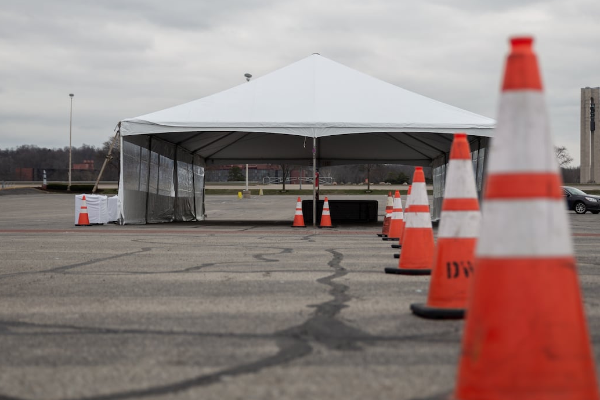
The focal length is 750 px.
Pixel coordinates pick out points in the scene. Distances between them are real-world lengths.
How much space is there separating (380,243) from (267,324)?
28.5ft

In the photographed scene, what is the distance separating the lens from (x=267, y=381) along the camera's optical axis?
3540mm

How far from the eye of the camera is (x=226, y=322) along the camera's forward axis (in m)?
5.16

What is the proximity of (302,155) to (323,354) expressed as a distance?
80.6 feet

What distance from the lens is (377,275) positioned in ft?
26.2

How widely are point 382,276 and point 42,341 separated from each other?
4.09 m

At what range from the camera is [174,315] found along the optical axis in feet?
18.1

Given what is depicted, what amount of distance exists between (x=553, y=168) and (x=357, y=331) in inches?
83.1

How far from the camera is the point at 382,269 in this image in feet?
28.5

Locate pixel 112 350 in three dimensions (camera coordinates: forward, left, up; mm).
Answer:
(4316, 1061, -853)

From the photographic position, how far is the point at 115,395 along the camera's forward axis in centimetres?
334

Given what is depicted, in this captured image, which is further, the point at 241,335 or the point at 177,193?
the point at 177,193

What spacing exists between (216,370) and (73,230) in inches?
587

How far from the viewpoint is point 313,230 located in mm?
19147

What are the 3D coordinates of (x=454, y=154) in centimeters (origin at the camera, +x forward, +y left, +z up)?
(518, -108, 32)

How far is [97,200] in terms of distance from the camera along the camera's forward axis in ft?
69.7

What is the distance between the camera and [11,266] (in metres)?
9.28

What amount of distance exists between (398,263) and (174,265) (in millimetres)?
2763

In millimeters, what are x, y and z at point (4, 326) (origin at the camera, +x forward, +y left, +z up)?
(5179, 1998, -857)

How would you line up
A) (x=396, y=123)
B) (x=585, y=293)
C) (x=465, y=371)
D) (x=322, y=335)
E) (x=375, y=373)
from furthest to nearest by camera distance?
1. (x=396, y=123)
2. (x=585, y=293)
3. (x=322, y=335)
4. (x=375, y=373)
5. (x=465, y=371)

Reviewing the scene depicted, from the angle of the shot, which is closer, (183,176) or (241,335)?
(241,335)

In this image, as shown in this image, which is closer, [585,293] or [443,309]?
[443,309]

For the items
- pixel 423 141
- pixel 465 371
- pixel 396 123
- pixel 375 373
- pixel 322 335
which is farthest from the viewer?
pixel 423 141
